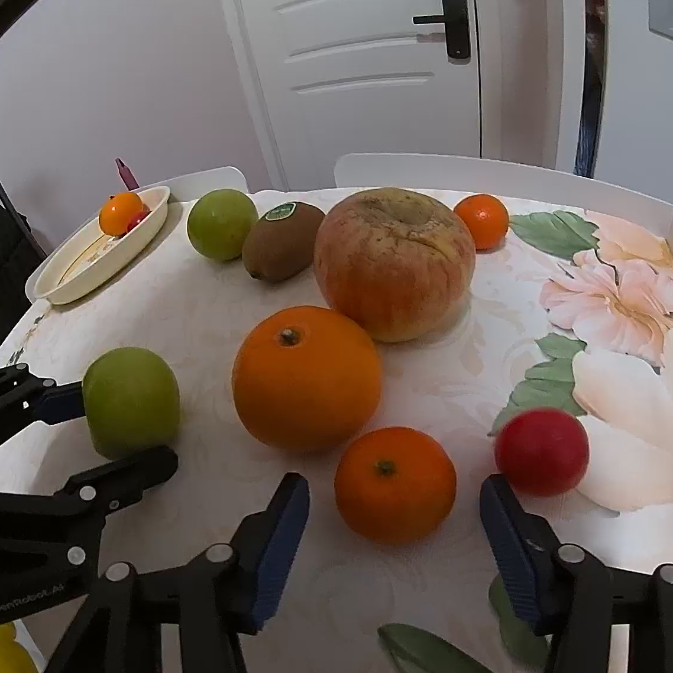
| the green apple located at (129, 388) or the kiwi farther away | the kiwi |
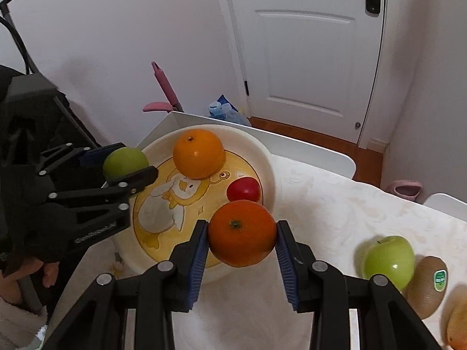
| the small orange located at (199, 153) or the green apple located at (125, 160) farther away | the small orange |
